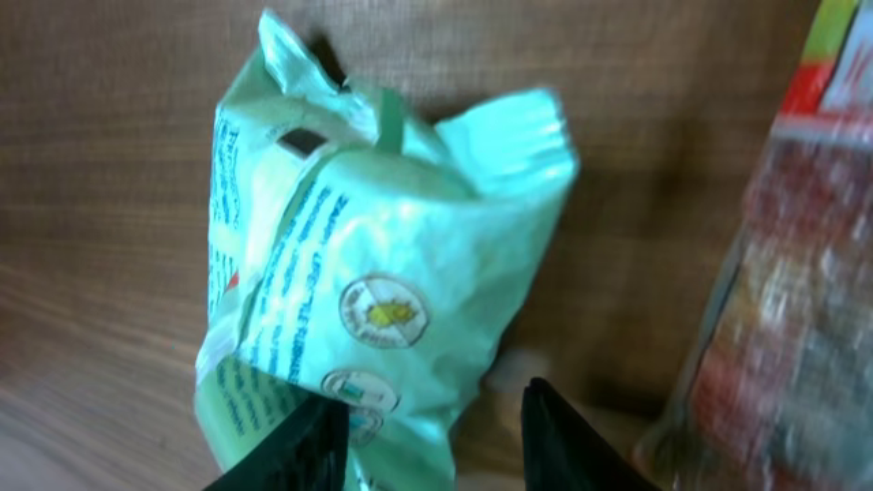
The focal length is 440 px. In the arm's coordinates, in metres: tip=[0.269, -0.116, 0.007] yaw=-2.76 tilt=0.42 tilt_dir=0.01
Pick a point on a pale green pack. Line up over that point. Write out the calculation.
Pale green pack: pixel (383, 216)
Going straight down, the gripper lands at: (433, 402)
Offset right in the image ≈ -0.001 m
Offset up in the image ≈ 0.044 m
Image right, in the arm's axes = (cos(yaw), sin(yaw)) = (cos(-2.76), sin(-2.76)) = (-0.928, -0.372)
Image up, in the arm's axes = (-sin(yaw), cos(yaw)) = (0.372, -0.928)
Move = offset right × image right + offset up × image up = -0.001 × (-0.928, -0.372) + 0.044 × (0.372, -0.928) = (0.017, -0.040) m
Goal = tip + move = (0.269, -0.116) + (0.017, -0.040) = (0.286, -0.156) m
Length of the move = √(0.017² + (-0.040)²) = 0.043 m
Already lined up (within 0.02 m)? 0.043 ≥ 0.02, so no
